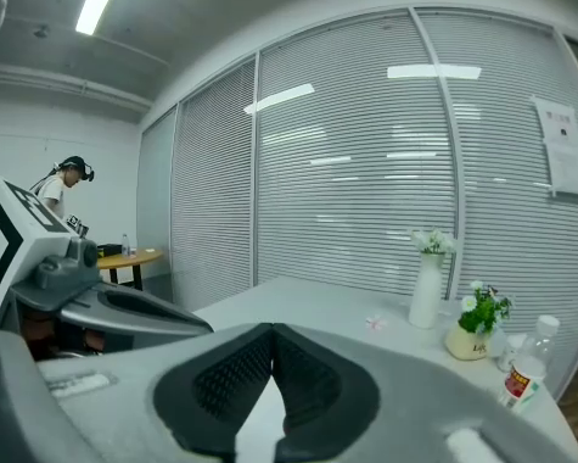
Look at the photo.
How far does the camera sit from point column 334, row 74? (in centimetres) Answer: 88 centimetres
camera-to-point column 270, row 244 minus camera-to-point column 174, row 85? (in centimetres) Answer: -53 centimetres
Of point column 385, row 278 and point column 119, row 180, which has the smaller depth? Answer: Point column 385, row 278
